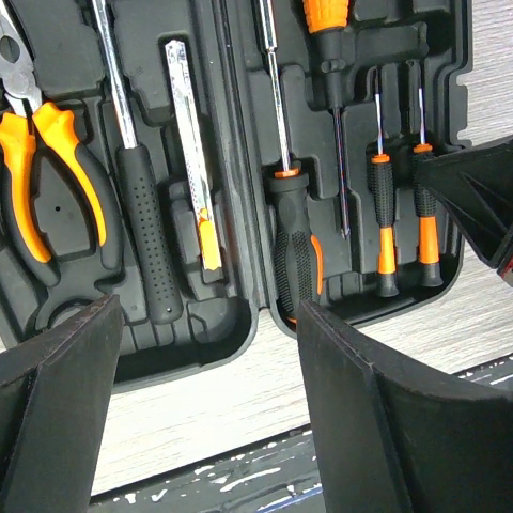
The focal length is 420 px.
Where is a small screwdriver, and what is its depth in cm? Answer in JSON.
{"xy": [383, 175], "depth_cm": 26.0}
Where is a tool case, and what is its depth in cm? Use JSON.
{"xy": [390, 36], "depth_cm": 25.6}
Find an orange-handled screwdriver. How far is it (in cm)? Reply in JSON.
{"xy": [326, 36], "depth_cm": 23.1}
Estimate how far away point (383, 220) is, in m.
0.268
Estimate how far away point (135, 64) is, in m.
0.212
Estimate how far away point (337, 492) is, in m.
0.101
